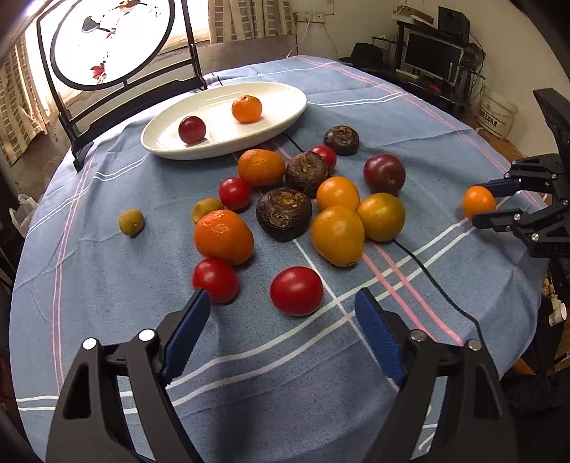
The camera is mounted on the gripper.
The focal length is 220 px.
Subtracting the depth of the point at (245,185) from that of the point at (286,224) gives -3.0cm.
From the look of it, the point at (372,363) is 10.7cm from the camera.
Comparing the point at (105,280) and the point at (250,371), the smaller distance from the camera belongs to the point at (250,371).
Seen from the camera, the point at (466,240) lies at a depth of 15.1cm.
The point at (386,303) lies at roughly 13.0cm from the camera.
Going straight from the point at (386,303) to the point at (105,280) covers 23.5cm.
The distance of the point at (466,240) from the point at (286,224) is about 17.1cm.
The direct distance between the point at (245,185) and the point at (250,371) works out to 14.7cm.
